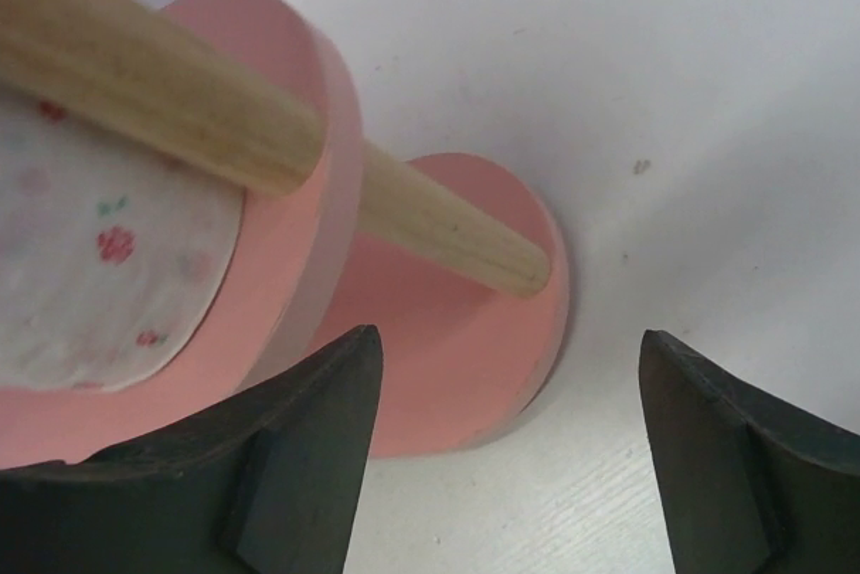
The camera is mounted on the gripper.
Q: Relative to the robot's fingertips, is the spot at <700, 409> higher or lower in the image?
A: Lower.
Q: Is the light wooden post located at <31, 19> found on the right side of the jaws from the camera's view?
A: Nope.
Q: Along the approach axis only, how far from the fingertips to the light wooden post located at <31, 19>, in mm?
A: 32
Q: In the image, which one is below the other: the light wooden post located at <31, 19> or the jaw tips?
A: The jaw tips.
